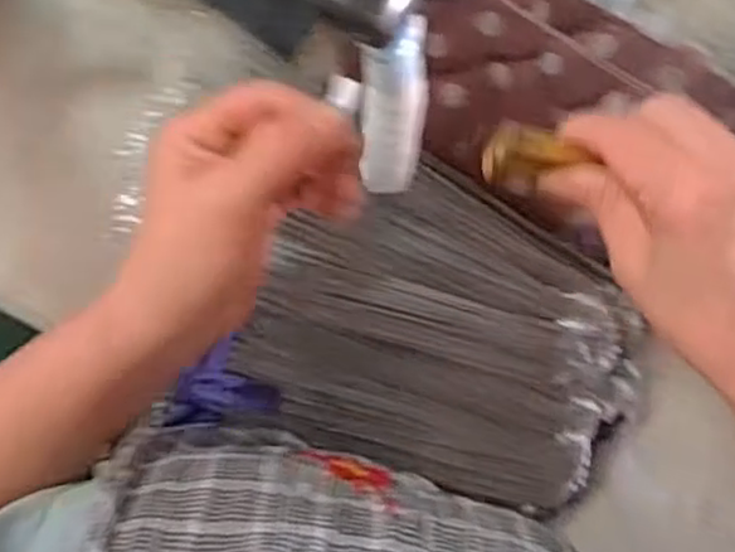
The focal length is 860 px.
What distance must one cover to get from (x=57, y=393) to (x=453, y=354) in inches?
8.42

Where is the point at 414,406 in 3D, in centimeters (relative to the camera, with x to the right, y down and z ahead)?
(2.7, 7.4, 49.0)

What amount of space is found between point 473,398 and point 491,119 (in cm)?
15.6

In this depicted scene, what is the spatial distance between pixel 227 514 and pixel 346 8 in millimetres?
191

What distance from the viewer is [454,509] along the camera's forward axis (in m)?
0.358

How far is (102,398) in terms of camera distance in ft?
1.152

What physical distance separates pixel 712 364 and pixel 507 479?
20.7cm

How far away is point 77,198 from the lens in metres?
0.497

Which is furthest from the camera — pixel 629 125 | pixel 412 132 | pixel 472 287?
pixel 472 287

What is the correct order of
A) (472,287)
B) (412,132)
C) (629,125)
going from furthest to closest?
1. (472,287)
2. (412,132)
3. (629,125)

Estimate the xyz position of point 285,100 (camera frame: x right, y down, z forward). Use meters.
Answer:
(-0.032, -0.069, 0.340)

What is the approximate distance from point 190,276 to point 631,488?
1.111ft

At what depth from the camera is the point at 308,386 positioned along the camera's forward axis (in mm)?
485

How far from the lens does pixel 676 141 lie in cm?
31.2

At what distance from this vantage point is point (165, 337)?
345 millimetres

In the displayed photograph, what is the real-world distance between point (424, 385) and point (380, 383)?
25 mm

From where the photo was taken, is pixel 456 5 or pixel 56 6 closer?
pixel 456 5

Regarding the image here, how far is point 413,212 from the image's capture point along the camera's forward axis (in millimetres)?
459

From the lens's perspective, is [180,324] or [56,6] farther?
[56,6]

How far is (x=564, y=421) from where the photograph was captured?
1.561 feet

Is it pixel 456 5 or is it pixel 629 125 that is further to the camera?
pixel 456 5

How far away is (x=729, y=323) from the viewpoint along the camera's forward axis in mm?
301

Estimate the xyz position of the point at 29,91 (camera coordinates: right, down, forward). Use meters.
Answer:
(-0.183, -0.101, 0.487)
